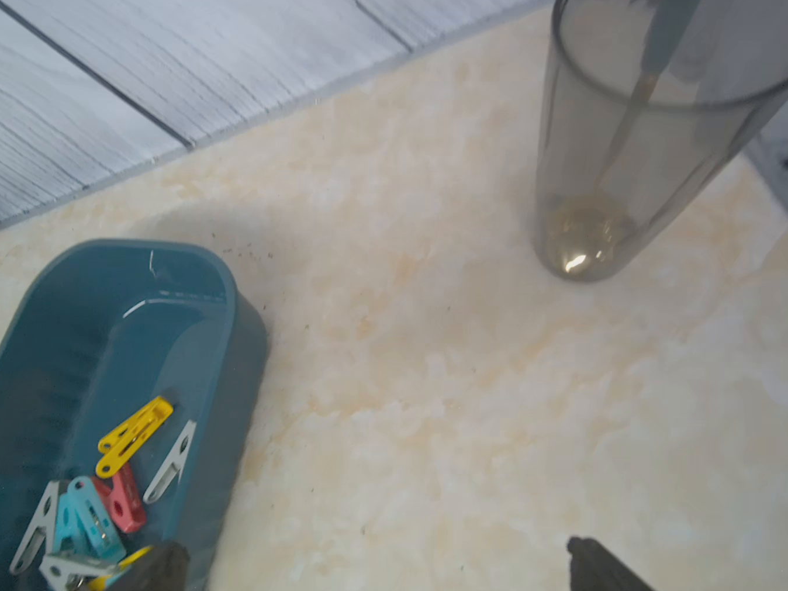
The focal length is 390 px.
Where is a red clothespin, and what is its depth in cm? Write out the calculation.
Position in the image: (120, 499)
Edges: (112, 476), (139, 529)
Apparent span = √((139 - 112)² + (529 - 476)²) = 59 px
Real span ≈ 4.0 cm
Depth = focal length × real span / apparent span = 390 × 4.0 / 59 = 26.4 cm
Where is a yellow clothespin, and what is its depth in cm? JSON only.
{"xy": [120, 443], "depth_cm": 27.7}
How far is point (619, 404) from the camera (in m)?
0.222
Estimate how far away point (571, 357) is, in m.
0.235
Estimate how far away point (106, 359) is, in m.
0.317
